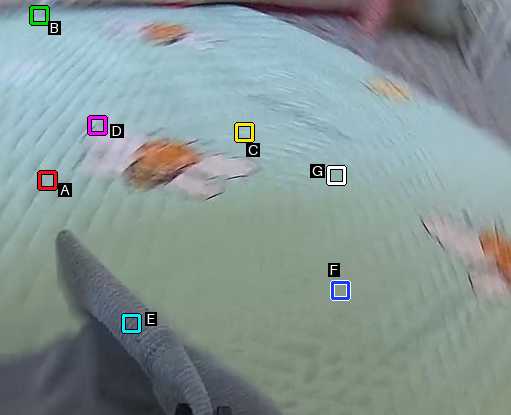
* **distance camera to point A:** 0.350 m
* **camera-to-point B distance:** 0.700 m
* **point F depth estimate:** 0.336 m
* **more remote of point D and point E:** point D
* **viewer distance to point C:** 0.507 m
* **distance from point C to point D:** 0.146 m
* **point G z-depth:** 0.482 m
